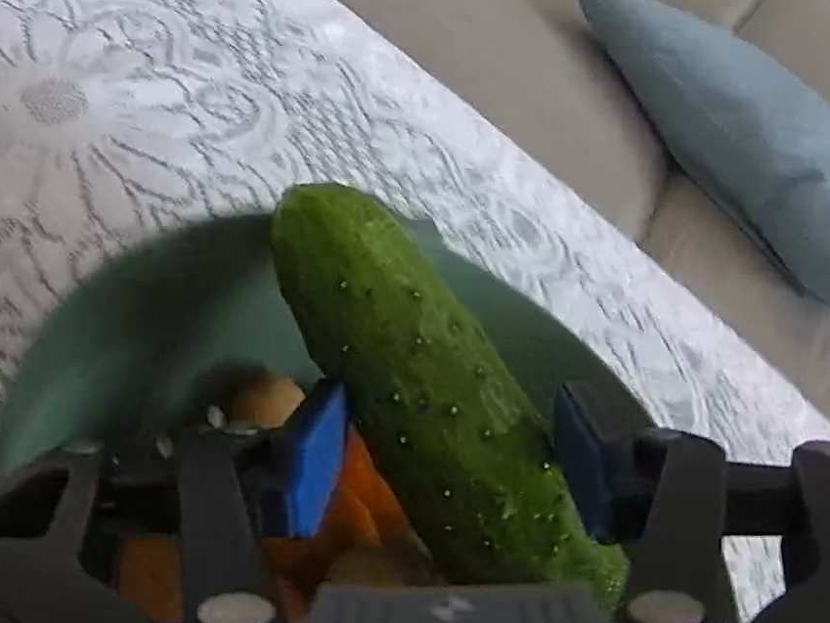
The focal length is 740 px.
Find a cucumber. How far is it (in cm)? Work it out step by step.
Location: (461, 445)
Opposite edges: (369, 448), (505, 366)
Span in pixels = √((505 − 369)² + (448 − 366)²) = 159 px
True span ≈ 3.0 cm
Distance = focal length × true span / span in pixels = 740 × 3.0 / 159 = 14.0 cm
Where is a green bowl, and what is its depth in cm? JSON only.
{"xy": [152, 343], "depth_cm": 17.7}
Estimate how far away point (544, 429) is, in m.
0.133
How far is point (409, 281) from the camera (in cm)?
14.4
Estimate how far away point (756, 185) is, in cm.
64.2
